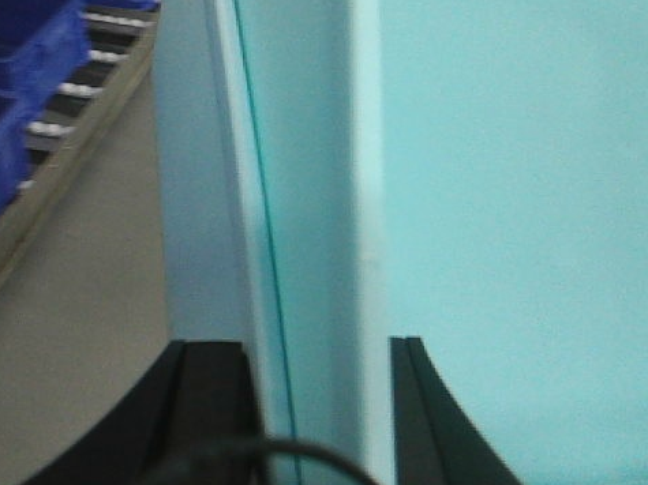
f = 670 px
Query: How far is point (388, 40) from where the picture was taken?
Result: 22 centimeters.
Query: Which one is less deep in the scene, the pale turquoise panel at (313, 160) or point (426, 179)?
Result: The pale turquoise panel at (313, 160).
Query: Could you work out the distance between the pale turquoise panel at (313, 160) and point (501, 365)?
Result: 14 centimeters.
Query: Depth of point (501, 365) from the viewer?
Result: 22 centimeters.
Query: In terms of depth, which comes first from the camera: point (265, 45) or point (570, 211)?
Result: Point (265, 45).
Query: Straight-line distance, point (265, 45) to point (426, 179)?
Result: 11 centimeters.
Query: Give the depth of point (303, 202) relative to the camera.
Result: 10 centimeters.
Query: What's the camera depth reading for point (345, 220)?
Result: 9 centimeters.
